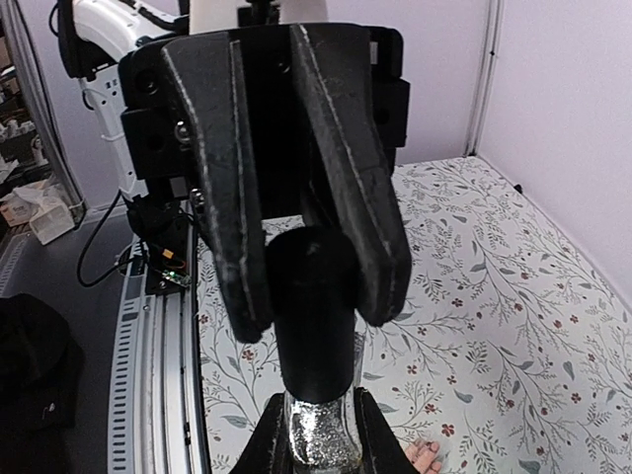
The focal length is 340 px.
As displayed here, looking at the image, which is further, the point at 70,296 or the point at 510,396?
the point at 70,296

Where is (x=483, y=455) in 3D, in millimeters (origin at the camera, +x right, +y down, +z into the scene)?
(192, 256, 298)

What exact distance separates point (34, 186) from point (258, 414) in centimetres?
77.6

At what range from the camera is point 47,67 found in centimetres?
46.0

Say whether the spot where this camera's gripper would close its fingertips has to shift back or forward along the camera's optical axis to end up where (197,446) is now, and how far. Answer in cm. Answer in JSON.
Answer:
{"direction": "forward", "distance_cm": 22.9}

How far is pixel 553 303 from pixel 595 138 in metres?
0.324

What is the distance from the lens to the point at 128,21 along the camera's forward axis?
21.4 cm

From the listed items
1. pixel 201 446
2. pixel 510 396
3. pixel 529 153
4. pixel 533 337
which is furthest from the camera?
pixel 529 153

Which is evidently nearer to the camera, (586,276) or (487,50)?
(586,276)

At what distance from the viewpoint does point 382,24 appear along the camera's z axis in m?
0.593

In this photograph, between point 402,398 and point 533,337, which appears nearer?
point 402,398

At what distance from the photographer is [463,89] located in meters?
0.740

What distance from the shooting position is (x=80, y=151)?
1.954ft

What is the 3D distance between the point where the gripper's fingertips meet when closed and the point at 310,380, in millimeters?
41

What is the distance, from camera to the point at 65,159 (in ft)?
1.938

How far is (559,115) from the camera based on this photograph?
1.766 feet

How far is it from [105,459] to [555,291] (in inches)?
28.02

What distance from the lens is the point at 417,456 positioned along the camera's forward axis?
0.290 metres

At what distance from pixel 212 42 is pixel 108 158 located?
718mm

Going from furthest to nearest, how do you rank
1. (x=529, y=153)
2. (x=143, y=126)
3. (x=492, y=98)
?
(x=492, y=98) > (x=529, y=153) > (x=143, y=126)

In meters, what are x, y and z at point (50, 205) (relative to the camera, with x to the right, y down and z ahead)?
(-0.591, -0.064, 0.583)

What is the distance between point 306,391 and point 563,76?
0.745 metres

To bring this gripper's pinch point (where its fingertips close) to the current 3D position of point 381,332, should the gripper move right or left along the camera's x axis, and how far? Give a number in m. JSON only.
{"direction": "right", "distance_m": 0.087}

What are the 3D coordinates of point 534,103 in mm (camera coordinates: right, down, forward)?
(479, -290, 595)

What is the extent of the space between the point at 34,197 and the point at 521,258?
1.041 m

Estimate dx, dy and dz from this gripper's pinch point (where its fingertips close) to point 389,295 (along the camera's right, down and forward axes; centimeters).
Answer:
(1.0, -4.3, -4.4)

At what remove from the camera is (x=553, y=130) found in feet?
1.851
